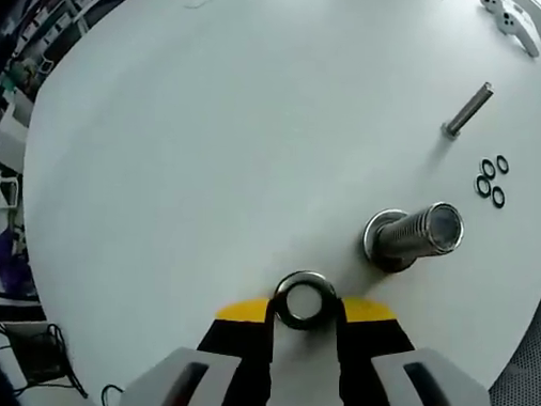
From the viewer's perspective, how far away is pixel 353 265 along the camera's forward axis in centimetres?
12.7

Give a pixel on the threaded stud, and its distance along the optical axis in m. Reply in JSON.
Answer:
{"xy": [416, 236], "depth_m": 0.071}

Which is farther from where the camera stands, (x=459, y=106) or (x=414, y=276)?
(x=459, y=106)

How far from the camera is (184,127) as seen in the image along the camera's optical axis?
173 mm

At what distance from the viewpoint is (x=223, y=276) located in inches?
5.42

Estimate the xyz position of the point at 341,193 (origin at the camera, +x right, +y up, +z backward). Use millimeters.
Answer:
(45, 6, -139)

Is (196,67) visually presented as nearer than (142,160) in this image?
No

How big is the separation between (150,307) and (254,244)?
0.098 m

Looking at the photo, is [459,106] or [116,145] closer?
[459,106]

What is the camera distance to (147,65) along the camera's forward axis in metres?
0.215

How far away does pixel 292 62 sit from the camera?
0.573 feet

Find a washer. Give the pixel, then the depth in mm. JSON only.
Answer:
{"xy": [303, 298], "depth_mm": 126}

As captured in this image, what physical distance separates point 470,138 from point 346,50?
0.142m

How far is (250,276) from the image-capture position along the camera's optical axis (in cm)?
13.5

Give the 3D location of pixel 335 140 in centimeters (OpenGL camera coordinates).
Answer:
(4.4, 4.4, -14.9)

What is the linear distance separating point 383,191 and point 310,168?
0.167 feet

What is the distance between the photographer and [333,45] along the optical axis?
0.175 m

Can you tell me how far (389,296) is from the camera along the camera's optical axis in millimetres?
118

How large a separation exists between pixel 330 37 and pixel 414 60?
0.292ft
